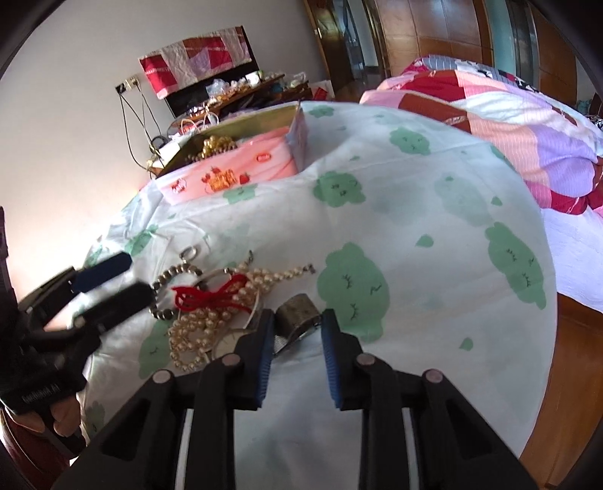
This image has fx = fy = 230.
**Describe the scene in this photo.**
Gripper jaws reach over a table covered with a pale cloth with green cloud-like shapes, where a pile of beaded jewellery lies near an open pink box. Behind the table are a bed with patchwork-style bedding and a cluttered cabinet with a cloth-draped screen. Wooden doors or wardrobes stand at the back of the room.

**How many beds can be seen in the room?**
There is one bed.

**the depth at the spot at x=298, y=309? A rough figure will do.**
About 11 cm

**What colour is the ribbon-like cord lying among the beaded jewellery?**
Red

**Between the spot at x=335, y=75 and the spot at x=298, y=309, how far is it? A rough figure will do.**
About 360 cm

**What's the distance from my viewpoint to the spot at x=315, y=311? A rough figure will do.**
About 11 cm

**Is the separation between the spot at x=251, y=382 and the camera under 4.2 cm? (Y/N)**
N

